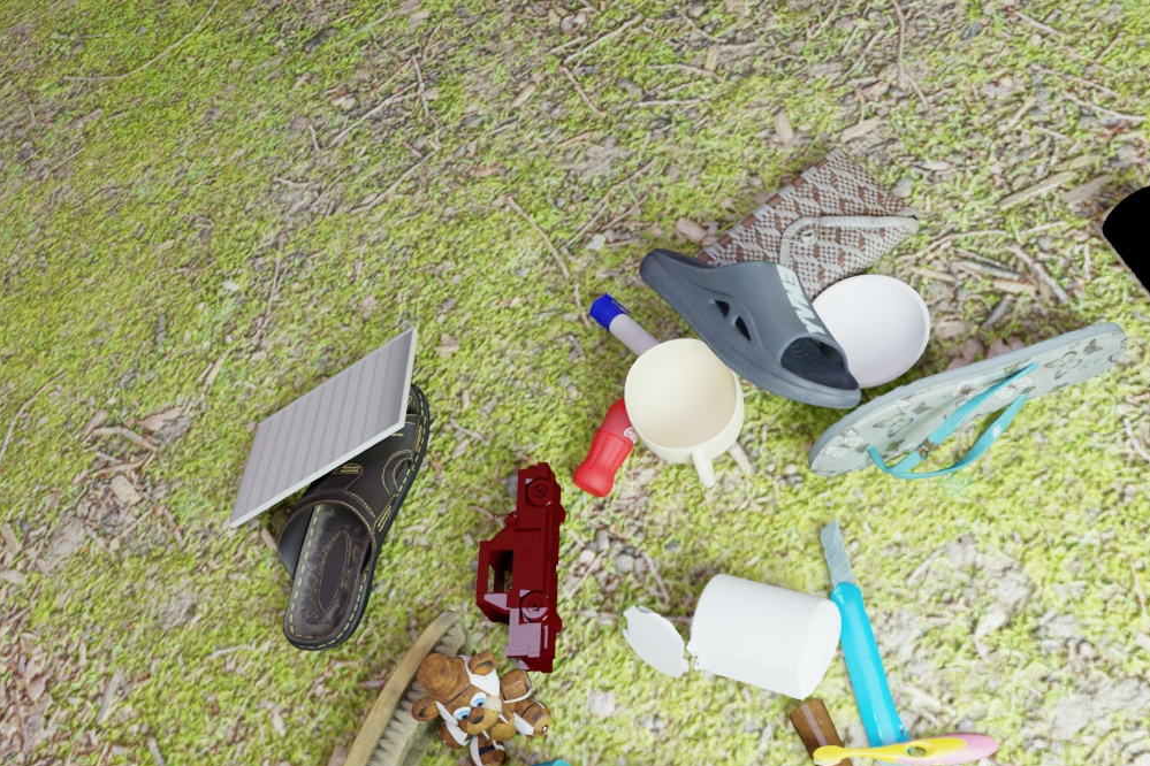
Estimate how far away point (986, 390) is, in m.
0.805
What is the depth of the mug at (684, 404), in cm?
90.0
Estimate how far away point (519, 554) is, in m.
0.867
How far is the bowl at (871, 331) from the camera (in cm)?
91.7
